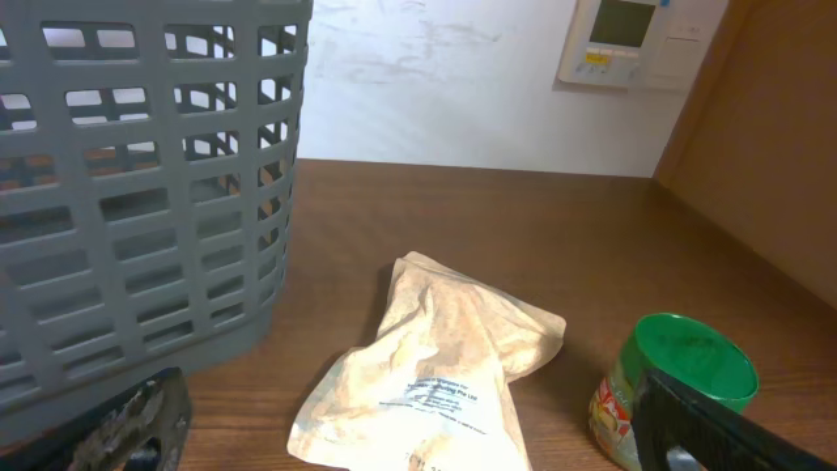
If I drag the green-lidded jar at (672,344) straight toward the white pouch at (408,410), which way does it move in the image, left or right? Left.
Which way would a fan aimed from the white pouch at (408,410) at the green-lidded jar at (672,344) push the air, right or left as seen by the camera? Right.
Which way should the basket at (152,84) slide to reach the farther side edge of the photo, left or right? Right.
